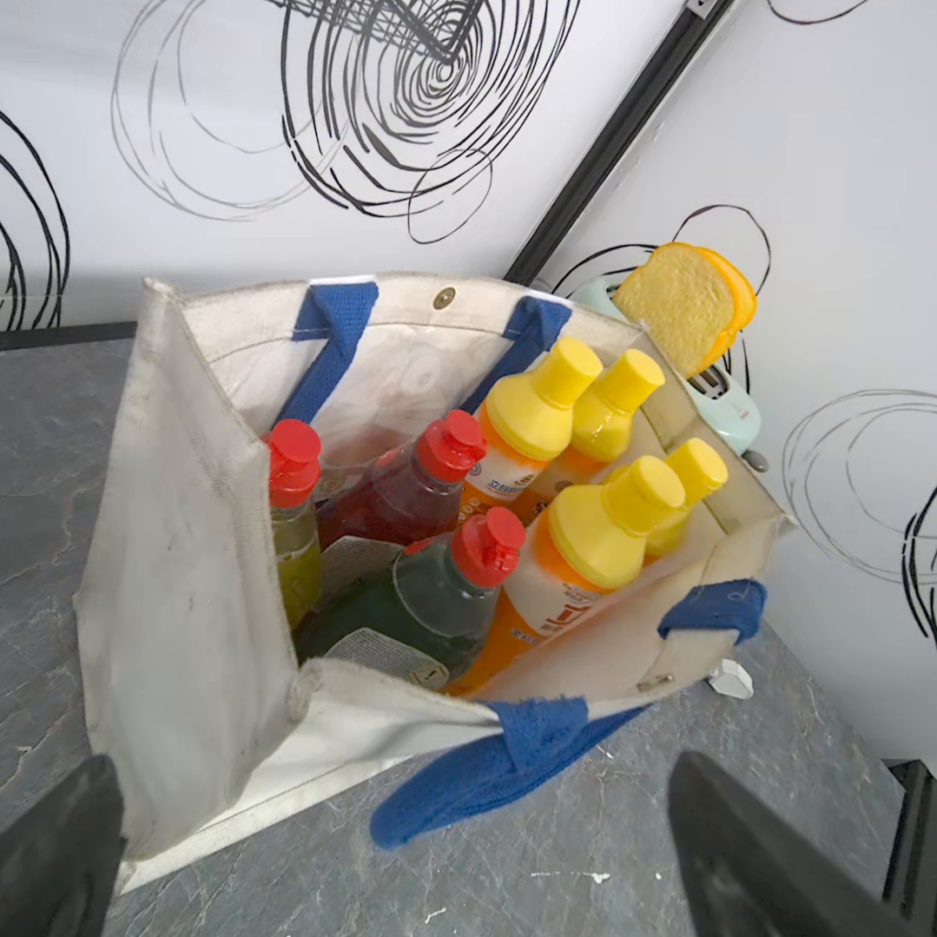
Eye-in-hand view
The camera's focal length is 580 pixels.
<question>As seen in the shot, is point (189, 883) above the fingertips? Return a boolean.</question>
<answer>false</answer>
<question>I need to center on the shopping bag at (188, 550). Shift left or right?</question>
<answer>left</answer>
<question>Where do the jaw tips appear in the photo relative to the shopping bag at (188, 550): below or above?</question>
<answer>below</answer>
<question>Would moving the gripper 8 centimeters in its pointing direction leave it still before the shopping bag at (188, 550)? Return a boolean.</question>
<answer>true</answer>
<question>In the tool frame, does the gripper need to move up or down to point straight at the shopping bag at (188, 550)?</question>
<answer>down</answer>
